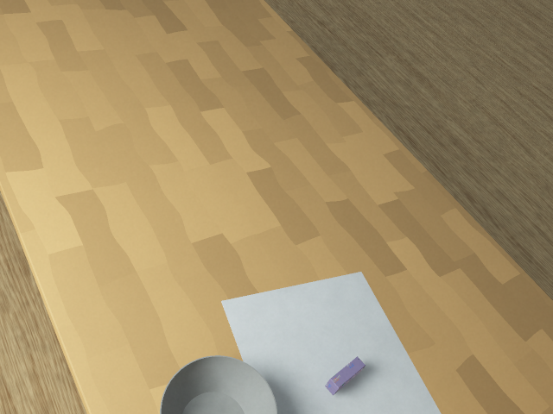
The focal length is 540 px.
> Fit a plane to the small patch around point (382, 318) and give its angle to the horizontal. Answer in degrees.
1 degree
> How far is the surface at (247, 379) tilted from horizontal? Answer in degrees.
61 degrees
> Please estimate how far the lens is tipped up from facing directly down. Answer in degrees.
45 degrees
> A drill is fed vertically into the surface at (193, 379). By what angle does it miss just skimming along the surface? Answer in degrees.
34 degrees
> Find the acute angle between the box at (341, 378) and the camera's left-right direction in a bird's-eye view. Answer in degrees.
42 degrees
